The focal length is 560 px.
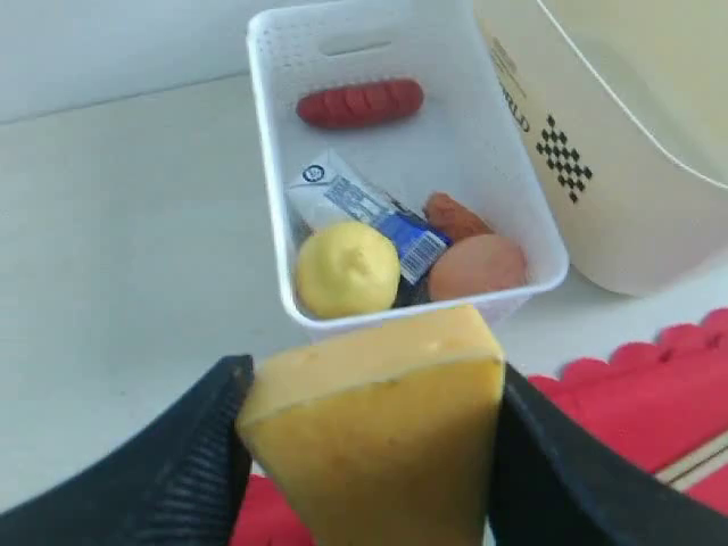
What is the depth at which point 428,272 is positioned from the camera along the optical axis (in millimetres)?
329

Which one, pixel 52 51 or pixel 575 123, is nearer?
pixel 575 123

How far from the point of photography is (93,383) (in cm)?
34.2

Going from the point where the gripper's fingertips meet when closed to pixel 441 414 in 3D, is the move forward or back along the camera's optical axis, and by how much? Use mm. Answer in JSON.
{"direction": "back", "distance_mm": 25}

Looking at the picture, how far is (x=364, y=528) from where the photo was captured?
4.23 inches

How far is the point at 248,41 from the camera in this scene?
346 millimetres

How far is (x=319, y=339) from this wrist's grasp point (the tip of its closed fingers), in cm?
16.5

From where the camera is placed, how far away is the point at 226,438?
0.319 ft

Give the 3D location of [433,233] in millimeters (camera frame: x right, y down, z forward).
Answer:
(43, -8, 331)

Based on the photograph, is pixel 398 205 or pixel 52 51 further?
pixel 52 51

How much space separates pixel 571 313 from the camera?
0.36m

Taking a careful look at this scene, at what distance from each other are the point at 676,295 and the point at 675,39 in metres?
0.19

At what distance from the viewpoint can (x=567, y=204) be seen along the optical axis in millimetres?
343

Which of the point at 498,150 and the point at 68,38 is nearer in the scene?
the point at 498,150

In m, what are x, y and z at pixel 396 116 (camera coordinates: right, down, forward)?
(0.025, -0.097, 0.413)

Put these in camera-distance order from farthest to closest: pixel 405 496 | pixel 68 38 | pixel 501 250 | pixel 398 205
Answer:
pixel 68 38, pixel 398 205, pixel 501 250, pixel 405 496

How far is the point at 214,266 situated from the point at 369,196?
11.9 cm

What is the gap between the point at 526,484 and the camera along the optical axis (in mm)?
87

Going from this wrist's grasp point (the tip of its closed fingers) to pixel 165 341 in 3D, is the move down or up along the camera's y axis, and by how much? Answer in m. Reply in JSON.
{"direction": "down", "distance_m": 0.027}

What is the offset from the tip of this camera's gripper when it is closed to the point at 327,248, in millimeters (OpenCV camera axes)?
(-19, -31, 159)

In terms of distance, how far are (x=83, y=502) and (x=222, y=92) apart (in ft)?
1.36

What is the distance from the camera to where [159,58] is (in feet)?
1.36

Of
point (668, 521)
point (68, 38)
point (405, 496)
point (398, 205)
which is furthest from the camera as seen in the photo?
point (68, 38)

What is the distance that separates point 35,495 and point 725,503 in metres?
0.38

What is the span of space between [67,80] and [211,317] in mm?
209

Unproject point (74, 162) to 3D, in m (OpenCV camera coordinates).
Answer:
(-0.210, -0.063, 0.413)

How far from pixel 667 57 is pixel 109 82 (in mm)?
417
